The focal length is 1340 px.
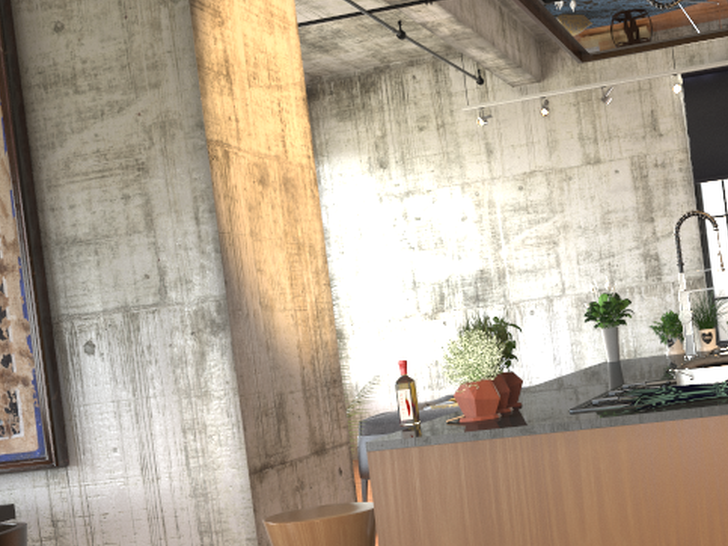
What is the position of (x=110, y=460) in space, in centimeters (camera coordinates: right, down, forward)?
(-130, 97, 690)

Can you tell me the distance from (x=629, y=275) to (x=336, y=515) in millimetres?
13086

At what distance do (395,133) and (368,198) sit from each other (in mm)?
946

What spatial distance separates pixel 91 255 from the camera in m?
6.95

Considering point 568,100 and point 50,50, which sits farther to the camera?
point 568,100

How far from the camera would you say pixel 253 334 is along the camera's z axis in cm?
695

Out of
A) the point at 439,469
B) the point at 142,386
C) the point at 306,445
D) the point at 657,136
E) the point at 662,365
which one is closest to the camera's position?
the point at 439,469

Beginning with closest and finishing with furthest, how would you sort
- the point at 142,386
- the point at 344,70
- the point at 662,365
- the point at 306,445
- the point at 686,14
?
1. the point at 686,14
2. the point at 662,365
3. the point at 142,386
4. the point at 306,445
5. the point at 344,70

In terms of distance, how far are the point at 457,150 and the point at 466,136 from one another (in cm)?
21

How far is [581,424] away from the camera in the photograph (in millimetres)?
3488

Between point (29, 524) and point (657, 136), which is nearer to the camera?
point (29, 524)

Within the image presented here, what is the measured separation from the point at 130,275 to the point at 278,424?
3.59ft

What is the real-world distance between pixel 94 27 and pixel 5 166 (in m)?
0.85

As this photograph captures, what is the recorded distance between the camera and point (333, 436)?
7.83 m

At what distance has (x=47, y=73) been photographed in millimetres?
7037

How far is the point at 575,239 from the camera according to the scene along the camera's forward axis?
1734 centimetres

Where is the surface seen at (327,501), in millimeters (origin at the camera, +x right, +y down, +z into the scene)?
(-206, 1306, 7601)

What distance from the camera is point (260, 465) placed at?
22.3ft

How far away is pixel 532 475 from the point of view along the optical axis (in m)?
3.53

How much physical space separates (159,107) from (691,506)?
4.17 meters

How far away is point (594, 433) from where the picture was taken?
3.48 meters

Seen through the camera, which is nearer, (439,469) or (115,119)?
(439,469)

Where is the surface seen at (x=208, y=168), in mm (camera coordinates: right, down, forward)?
(-768, -517, 6738)
